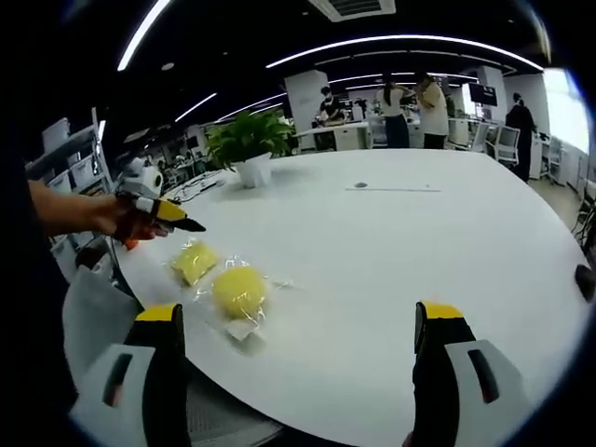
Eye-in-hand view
Find the square yellow block. Give the pixel, then the depth in metres. (Use "can't see it" if it's out of view.)
Answer: [196, 261], 0.355 metres
From this vantage point, how far off is the spot at pixel [402, 337]?
Answer: Somewhere near 0.173 metres.
Point to a white table, then give the depth in metres. (Use "can't see it" if it's out of view.)
Answer: [410, 251], 0.296 metres
Find a round yellow block. Give the pixel, then the depth in metres. (Use "can't see it" if it's out of view.)
Answer: [240, 290], 0.253 metres
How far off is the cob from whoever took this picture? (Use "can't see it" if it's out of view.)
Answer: can't see it
